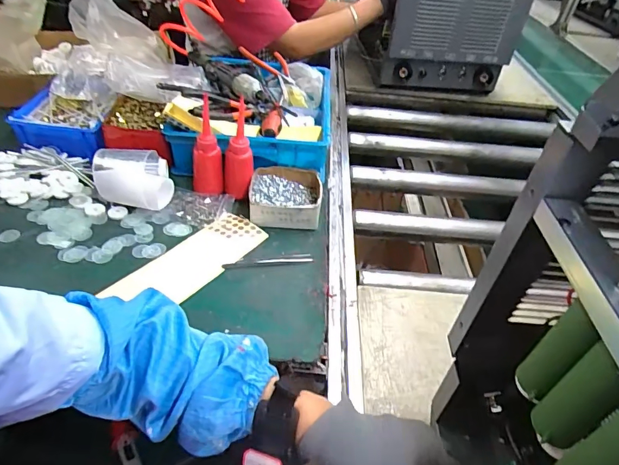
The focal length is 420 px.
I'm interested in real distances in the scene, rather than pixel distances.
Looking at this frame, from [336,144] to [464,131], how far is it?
0.41 meters

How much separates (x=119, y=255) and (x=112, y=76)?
0.36m

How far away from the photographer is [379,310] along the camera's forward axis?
57.6 cm

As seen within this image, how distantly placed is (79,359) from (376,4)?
106.7 centimetres

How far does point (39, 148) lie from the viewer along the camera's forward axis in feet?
2.31

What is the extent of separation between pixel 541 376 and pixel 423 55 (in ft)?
3.18

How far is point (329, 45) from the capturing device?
1.06m

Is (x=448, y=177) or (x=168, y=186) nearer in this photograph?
(x=168, y=186)

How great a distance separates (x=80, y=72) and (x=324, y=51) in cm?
57.8

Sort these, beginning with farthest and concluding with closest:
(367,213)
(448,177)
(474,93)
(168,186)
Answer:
(474,93) > (448,177) > (367,213) > (168,186)

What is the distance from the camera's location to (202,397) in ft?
1.10

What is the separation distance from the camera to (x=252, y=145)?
68.4 centimetres

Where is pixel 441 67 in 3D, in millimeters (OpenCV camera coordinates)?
(343, -427, 1092)

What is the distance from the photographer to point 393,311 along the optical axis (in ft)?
1.88

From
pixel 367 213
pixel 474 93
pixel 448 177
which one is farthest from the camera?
pixel 474 93

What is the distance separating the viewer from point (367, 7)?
106.3cm

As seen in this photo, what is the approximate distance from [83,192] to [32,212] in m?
0.07

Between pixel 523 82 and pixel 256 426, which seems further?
pixel 523 82

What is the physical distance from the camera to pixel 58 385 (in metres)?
0.30

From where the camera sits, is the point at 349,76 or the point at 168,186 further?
the point at 349,76

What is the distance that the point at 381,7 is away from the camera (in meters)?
1.08

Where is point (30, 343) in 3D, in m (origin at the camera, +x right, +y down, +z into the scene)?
(-0.181, 0.072, 0.273)

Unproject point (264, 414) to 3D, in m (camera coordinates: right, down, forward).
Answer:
(-0.038, 0.151, 0.351)
